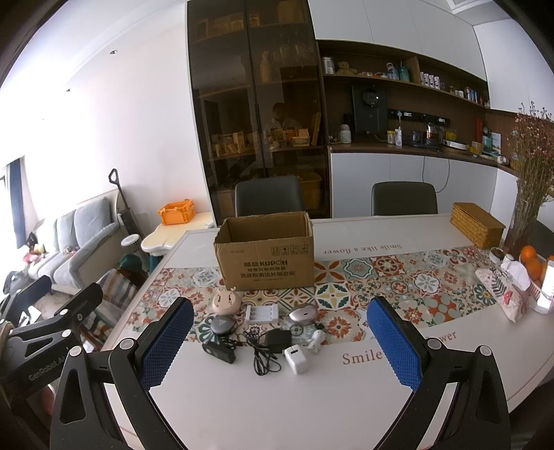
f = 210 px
Looking through the camera, the point at (x=145, y=290) is about 23 in away.
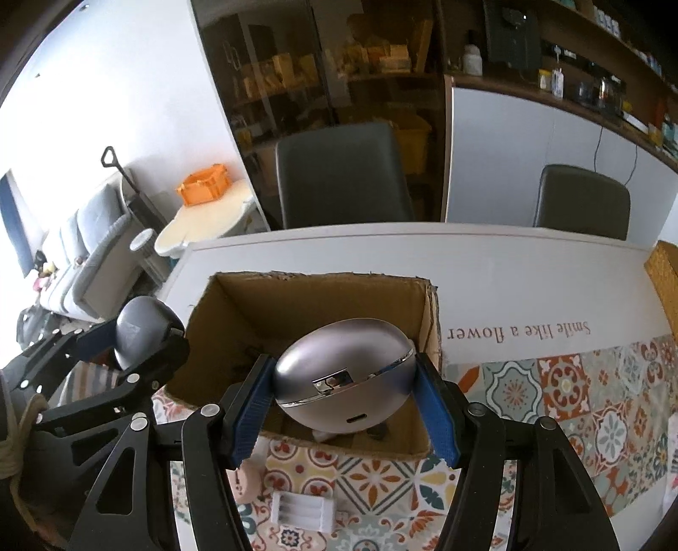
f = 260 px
Looking through the camera, the point at (x=378, y=137) is about 26 in away.
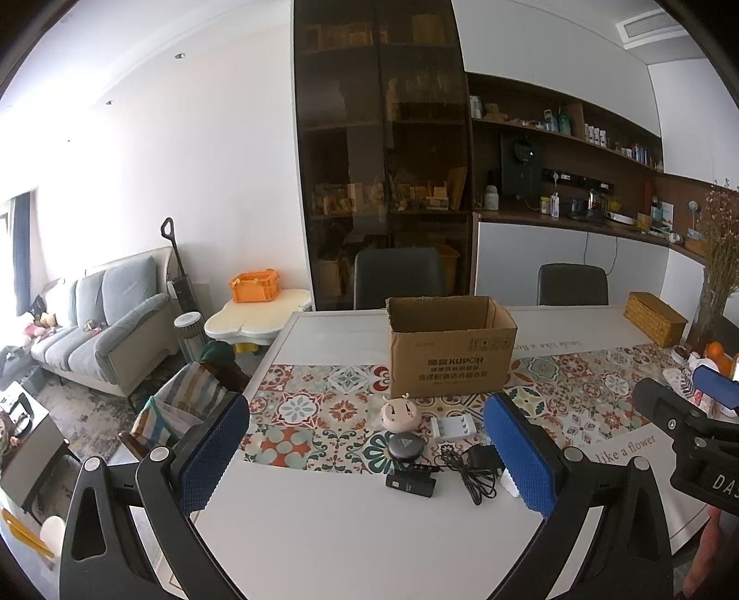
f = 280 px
Looking through the camera, the point at (x=539, y=113) is about 46 in away.
